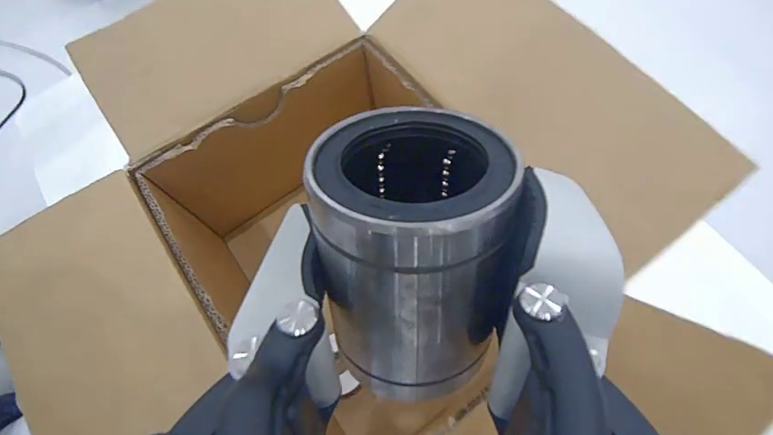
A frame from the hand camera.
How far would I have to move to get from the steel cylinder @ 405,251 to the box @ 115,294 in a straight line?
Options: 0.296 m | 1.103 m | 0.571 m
0.296 m

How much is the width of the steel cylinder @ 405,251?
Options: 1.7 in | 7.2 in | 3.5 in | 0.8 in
1.7 in

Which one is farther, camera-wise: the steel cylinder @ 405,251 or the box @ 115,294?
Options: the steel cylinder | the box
the box

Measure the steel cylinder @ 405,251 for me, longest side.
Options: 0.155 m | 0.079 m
0.079 m

